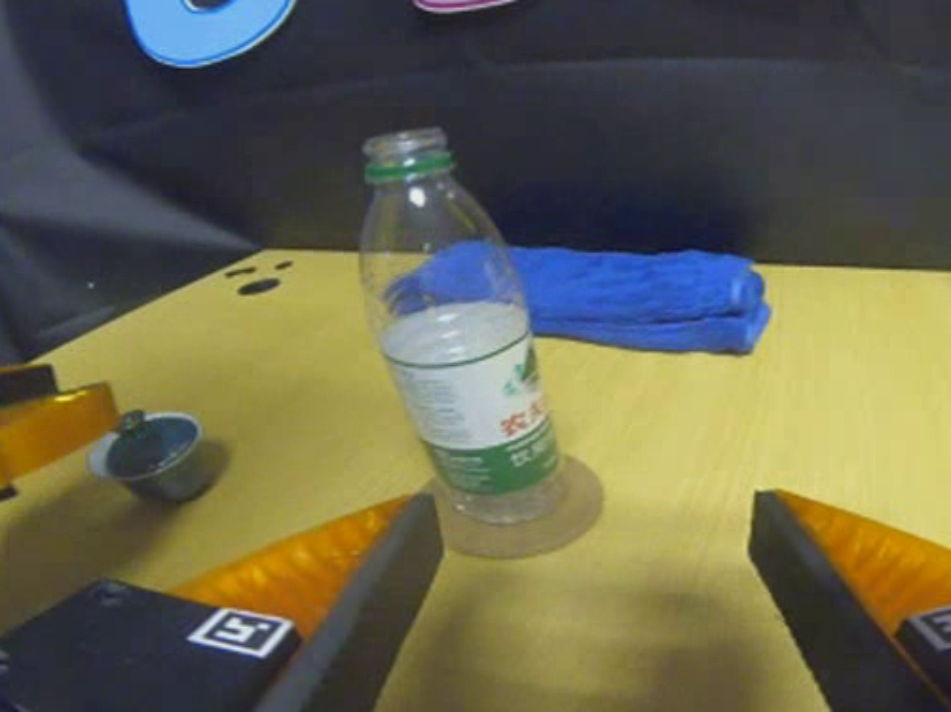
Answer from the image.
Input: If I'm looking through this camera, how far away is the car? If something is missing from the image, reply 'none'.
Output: none
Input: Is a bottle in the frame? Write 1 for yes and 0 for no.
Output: 1
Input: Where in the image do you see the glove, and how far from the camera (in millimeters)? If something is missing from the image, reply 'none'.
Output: none
